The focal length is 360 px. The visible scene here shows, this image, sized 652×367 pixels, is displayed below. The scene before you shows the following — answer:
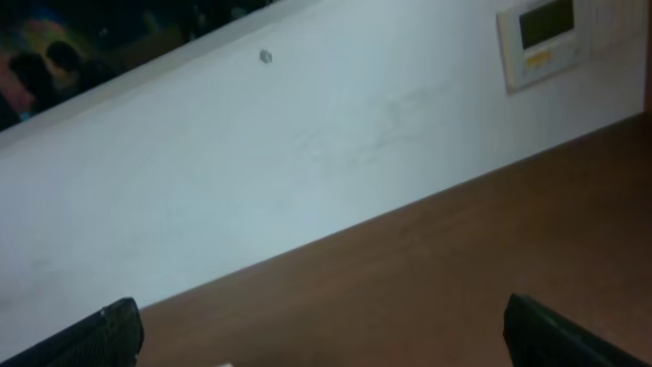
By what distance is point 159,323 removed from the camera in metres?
0.624

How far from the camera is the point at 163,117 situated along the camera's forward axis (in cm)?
55.1

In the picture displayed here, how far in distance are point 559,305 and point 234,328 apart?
0.435m

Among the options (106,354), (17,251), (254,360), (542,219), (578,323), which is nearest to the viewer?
(106,354)

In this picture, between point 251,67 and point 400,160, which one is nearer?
point 251,67

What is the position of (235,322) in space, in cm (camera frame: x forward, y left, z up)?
(56.1, 14.3, -22.0)

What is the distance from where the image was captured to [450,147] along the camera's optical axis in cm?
64.0

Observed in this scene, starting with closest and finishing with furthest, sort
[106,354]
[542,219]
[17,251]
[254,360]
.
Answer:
[106,354]
[254,360]
[542,219]
[17,251]

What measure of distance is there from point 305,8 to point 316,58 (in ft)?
0.231

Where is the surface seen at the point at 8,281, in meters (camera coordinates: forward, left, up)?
(0.628, 0.581, -0.179)

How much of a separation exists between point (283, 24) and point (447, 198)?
39.5cm

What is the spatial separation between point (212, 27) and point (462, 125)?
433 millimetres

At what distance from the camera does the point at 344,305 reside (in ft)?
1.680

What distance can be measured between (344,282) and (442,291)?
0.485 ft

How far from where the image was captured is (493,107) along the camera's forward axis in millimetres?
619

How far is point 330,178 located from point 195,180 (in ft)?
0.764

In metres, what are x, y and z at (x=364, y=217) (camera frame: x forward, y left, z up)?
(0.675, -0.070, -0.063)

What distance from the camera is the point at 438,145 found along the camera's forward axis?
634 mm

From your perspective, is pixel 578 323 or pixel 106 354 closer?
pixel 106 354

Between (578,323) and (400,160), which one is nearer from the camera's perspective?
(578,323)

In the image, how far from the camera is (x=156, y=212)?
2.014 feet

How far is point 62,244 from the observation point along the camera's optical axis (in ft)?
2.013

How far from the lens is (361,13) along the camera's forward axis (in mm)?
530
